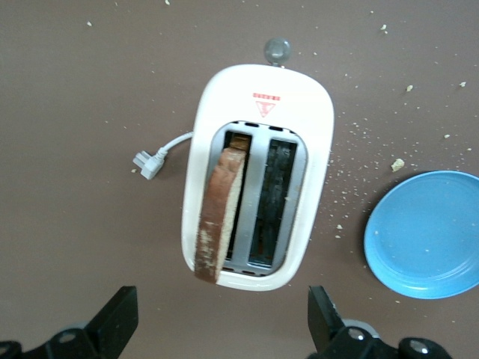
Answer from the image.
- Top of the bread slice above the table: 23.2 cm.
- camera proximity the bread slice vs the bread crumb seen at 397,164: The bread slice.
